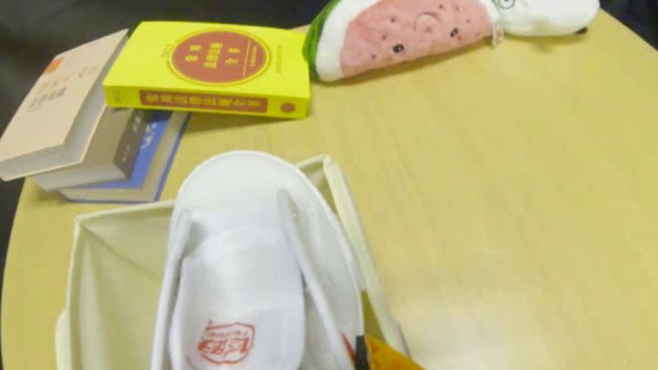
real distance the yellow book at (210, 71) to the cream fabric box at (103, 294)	33.1 centimeters
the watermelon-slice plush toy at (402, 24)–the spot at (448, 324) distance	40.5 centimeters
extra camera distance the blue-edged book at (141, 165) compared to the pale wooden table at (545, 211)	9.1 centimeters
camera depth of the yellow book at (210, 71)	45.1 centimeters
